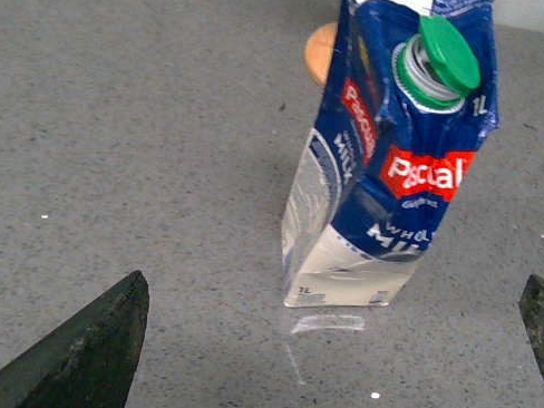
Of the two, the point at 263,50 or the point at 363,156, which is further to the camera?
the point at 263,50

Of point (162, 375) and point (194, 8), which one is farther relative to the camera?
point (194, 8)

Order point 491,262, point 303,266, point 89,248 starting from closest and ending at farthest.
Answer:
point 303,266
point 89,248
point 491,262

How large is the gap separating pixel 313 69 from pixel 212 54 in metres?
0.10

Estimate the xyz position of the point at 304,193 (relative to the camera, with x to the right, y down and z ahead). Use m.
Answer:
(0.021, -0.007, 0.279)

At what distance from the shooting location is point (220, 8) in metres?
0.51

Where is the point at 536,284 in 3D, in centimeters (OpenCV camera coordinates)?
(5.8, 1.8, 9.4)

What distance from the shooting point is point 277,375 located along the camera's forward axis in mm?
275

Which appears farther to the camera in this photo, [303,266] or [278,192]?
[278,192]

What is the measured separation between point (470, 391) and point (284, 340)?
12.5 cm

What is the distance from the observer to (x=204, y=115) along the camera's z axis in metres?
0.40

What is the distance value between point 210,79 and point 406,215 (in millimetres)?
303

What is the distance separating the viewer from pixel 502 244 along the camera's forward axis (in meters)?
0.35

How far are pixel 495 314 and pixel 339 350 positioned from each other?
0.12 metres

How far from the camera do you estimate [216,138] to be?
38.6 centimetres

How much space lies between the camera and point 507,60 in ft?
1.67

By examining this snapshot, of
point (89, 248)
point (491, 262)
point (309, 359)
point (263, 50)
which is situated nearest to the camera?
point (309, 359)

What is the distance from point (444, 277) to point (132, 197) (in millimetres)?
243

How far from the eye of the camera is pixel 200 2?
0.51 metres

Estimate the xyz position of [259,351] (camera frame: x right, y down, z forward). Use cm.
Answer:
(-0.8, 9.4, 28.2)

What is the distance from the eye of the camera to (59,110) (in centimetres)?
38.7

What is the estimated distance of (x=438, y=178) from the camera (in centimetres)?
17.3

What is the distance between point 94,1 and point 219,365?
414 mm
